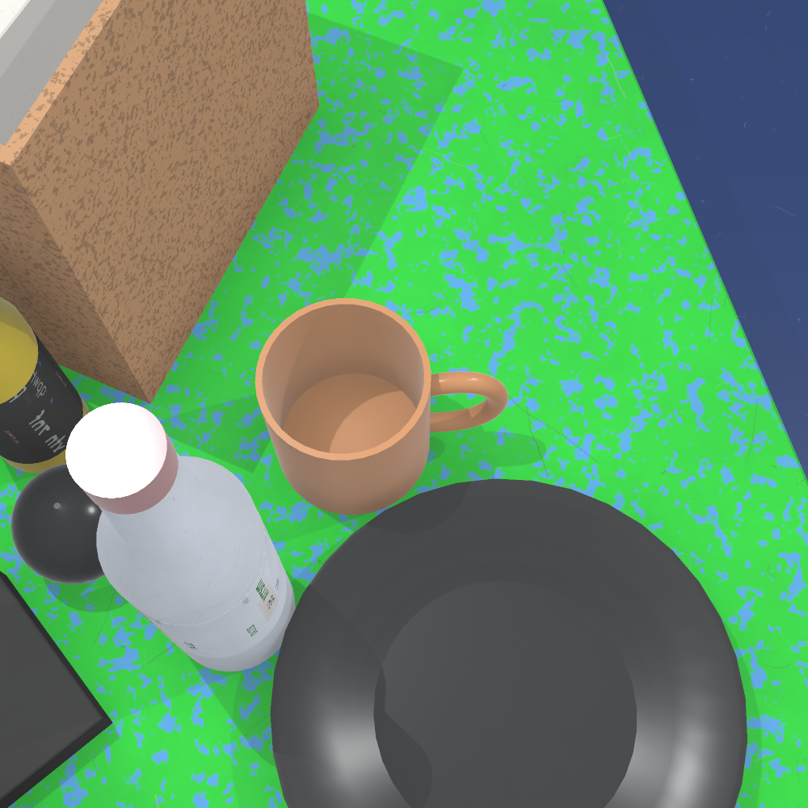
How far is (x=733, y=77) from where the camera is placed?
1539 millimetres

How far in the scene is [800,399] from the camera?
4.498ft

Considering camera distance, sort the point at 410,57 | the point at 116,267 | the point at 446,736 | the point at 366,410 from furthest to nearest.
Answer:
1. the point at 410,57
2. the point at 366,410
3. the point at 446,736
4. the point at 116,267

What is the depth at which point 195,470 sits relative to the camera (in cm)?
40.4

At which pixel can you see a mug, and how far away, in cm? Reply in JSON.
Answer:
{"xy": [358, 403], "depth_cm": 59.4}

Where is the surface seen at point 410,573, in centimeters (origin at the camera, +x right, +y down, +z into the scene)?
(0.3, 8.1, 55.5)

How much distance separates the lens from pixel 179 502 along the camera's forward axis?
37.2cm

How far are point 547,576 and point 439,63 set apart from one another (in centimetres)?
30.7

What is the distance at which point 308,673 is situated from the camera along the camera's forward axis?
1.744 ft

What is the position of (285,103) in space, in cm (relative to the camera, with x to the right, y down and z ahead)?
(-6.2, -15.8, 61.4)

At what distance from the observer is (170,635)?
47.5 centimetres

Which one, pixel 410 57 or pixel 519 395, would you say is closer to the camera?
pixel 519 395

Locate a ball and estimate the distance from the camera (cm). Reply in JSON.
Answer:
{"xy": [57, 528], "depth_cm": 51.9}

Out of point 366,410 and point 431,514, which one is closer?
point 431,514

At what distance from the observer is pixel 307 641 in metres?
0.535

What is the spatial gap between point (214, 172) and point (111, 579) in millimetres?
224

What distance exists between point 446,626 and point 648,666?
0.095 metres

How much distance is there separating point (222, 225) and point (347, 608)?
205 millimetres

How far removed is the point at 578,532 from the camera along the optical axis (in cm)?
55.5
